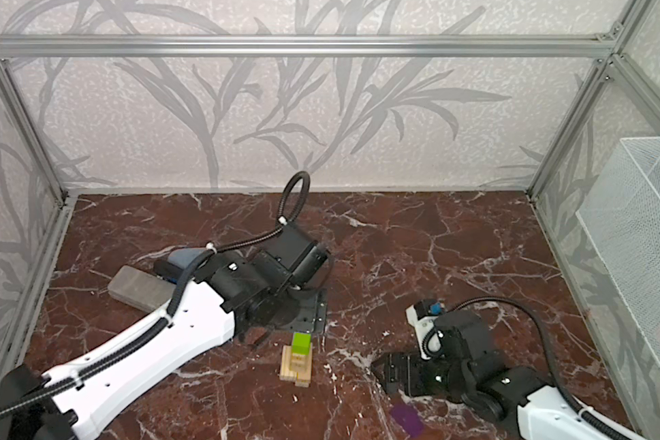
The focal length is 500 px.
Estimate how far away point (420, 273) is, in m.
1.09
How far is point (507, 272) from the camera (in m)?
1.09
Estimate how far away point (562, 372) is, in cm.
94.3
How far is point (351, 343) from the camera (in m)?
0.98
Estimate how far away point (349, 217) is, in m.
1.19
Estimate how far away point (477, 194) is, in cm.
124.8
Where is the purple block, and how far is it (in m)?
(405, 415), 0.886 m
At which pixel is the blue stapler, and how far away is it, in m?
(168, 270), 1.046 m
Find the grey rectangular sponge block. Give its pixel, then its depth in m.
(140, 289), 1.023 m
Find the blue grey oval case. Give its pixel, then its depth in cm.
(182, 257), 107.5 cm
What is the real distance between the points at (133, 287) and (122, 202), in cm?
29.5
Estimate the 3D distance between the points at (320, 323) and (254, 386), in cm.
28.5
